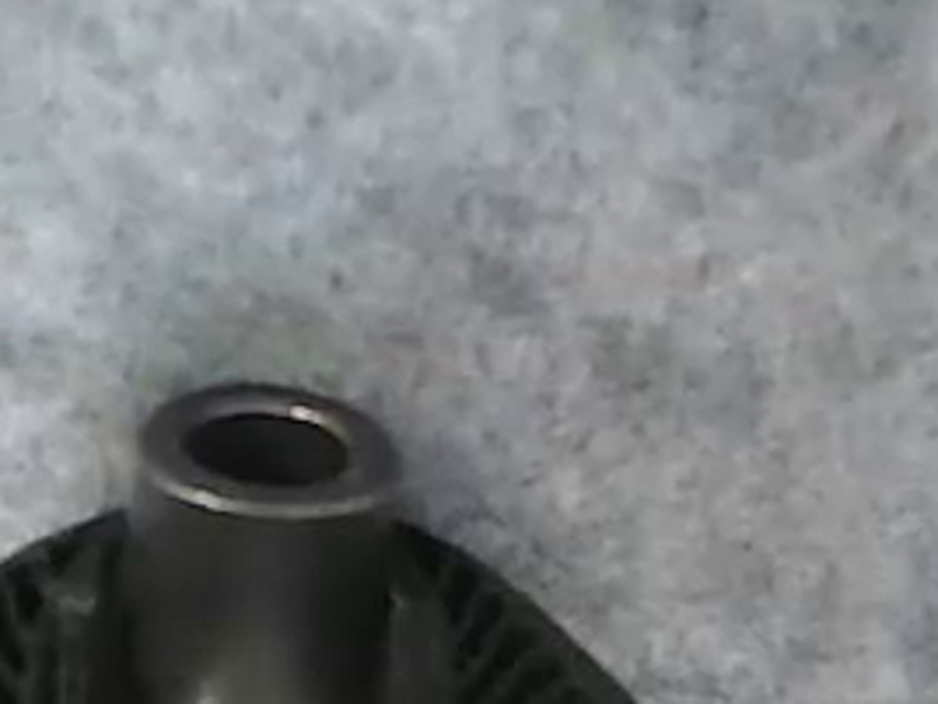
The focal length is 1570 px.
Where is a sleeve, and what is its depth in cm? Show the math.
Pixel: (239, 698)
Edge pixels: (127, 649), (400, 649)
Span in the image = 400 − 127 = 273 px
Physical span ≈ 1.9 cm
Distance = focal length × physical span ÷ span in the image = 1570 × 1.9 ÷ 273 = 10.9 cm
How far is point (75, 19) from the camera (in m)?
0.10
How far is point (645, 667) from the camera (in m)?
0.12
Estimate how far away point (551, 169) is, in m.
0.11
